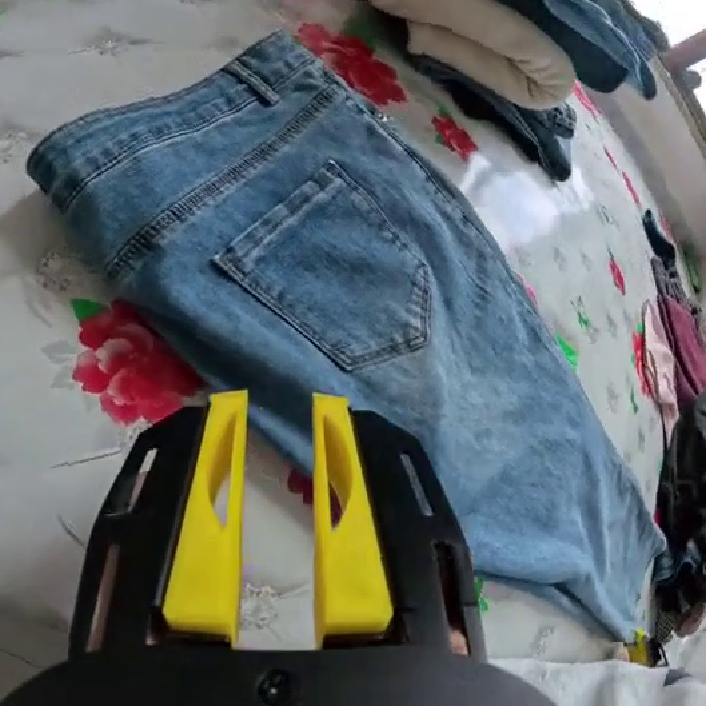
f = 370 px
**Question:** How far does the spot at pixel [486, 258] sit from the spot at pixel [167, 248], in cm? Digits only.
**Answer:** 26.2

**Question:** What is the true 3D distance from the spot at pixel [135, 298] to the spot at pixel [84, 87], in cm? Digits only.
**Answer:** 19.1

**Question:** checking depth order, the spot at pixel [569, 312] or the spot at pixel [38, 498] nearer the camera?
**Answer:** spot at pixel [38, 498]

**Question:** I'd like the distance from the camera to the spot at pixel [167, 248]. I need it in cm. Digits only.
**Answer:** 18.2

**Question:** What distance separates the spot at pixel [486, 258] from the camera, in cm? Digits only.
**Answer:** 32.6

